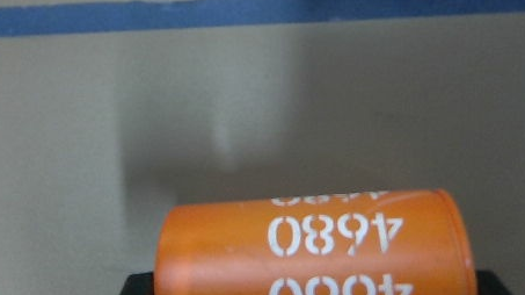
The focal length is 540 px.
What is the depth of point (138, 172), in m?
0.180
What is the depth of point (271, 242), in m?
0.138
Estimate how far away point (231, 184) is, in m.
0.178
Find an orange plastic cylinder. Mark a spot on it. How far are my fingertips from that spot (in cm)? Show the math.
Where the fingertips would meet: pixel (306, 288), depth ≈ 16.0 cm
Orange plastic cylinder: pixel (348, 279), depth ≈ 13.2 cm
Ahead = object depth − fingertip depth = 13.2 − 16.0 = -2.8 cm
Right of the fingertips ≈ 0.8 cm
Down from the fingertips ≈ -1.2 cm
Straight-line distance = √(ahead² + right² + down²) = √((-2.8)² + 0.8² + (-1.2)²) = 3.1 cm
